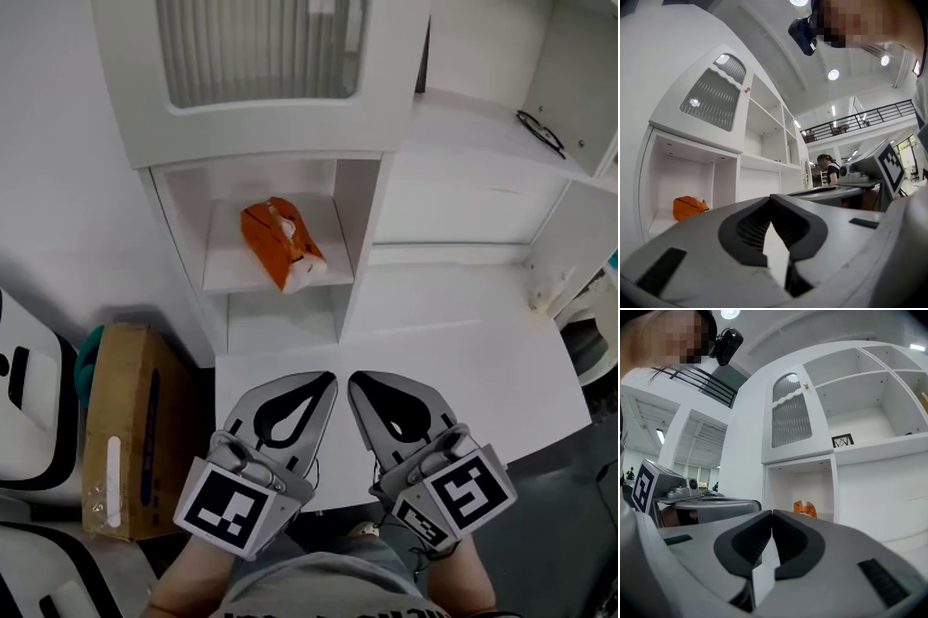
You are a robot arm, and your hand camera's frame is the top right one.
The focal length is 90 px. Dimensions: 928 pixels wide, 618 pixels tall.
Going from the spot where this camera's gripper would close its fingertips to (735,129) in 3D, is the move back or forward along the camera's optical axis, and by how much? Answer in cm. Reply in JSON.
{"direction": "forward", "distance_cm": 19.4}

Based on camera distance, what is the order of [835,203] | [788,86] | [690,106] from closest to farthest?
[835,203] → [690,106] → [788,86]

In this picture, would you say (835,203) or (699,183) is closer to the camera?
(835,203)

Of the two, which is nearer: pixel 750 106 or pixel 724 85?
pixel 724 85

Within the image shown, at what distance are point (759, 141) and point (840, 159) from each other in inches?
138.49

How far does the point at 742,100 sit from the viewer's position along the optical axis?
0.351 m

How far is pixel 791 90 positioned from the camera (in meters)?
3.671

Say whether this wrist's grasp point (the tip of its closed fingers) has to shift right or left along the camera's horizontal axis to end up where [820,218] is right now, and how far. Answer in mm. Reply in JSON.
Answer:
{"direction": "right", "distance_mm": 41}

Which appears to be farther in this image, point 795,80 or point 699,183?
point 795,80

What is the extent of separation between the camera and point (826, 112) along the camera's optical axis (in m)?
4.132

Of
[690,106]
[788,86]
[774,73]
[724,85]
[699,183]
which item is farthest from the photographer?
[788,86]

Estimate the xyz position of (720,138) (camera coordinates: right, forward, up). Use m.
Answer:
(-0.165, 0.251, 0.050)

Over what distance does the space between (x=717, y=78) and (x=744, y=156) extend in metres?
0.347

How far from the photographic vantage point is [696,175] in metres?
0.331

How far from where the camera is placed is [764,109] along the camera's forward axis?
0.529 m

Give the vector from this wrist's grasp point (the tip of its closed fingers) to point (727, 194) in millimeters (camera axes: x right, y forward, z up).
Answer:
(-165, 182, -98)

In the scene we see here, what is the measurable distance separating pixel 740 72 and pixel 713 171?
22.12 inches

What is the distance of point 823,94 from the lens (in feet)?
11.672

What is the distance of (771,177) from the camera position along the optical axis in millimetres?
827

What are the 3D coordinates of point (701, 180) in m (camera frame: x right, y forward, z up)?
(-0.345, 0.348, -0.132)

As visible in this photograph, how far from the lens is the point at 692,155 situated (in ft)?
0.869

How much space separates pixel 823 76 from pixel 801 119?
2366mm

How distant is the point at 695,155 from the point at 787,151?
0.561 m

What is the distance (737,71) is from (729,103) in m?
0.249

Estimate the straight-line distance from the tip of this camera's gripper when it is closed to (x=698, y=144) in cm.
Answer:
23.8

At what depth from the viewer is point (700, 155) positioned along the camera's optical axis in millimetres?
263

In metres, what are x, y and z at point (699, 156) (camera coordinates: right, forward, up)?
(-0.286, 0.280, -0.011)
